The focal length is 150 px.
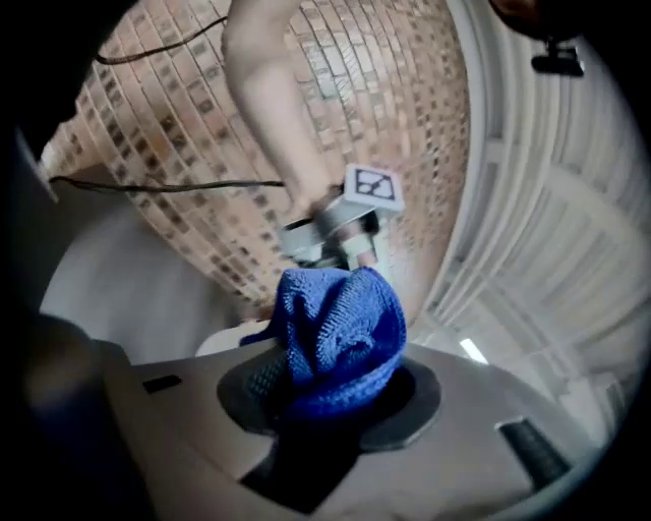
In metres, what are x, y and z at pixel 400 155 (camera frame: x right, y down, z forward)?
(0.341, -0.481, 0.588)

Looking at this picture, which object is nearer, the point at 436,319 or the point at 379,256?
the point at 379,256

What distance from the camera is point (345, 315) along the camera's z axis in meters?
0.075

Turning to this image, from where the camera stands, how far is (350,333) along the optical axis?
7.4 centimetres

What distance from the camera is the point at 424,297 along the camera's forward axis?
214.8 centimetres

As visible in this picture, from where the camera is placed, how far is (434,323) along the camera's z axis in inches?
97.95

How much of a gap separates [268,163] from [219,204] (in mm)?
221

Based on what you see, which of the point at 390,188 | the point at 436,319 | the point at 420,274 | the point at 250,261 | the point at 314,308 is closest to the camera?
the point at 314,308

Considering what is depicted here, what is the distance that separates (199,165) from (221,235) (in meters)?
0.265

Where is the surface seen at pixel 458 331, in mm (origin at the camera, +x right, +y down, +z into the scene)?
(2609, 1427, 2306)

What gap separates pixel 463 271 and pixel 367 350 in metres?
2.126

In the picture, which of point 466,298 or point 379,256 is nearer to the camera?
point 379,256

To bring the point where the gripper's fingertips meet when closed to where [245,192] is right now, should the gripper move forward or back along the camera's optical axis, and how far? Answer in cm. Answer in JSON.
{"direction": "forward", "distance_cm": 36.8}

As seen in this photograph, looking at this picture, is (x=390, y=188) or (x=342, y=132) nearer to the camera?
(x=390, y=188)

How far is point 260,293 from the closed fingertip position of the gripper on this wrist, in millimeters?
781

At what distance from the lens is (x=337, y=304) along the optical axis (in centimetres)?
7.8

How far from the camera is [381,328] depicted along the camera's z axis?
0.077 m

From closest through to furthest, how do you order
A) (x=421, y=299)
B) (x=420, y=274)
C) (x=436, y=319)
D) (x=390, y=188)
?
(x=390, y=188) < (x=420, y=274) < (x=421, y=299) < (x=436, y=319)

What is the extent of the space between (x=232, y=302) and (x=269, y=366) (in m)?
0.600

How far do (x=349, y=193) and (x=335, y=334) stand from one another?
0.426 feet

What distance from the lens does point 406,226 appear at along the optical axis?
0.910 m

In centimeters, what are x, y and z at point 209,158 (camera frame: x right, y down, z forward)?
(-36.7, -31.7, 35.8)

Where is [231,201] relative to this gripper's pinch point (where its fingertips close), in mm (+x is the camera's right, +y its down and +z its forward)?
(-328, -255, 365)

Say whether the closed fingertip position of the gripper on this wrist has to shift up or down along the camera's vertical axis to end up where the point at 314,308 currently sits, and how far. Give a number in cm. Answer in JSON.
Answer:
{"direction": "up", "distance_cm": 2.6}

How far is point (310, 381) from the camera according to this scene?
0.070m

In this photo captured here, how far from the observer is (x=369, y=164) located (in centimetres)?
57.3
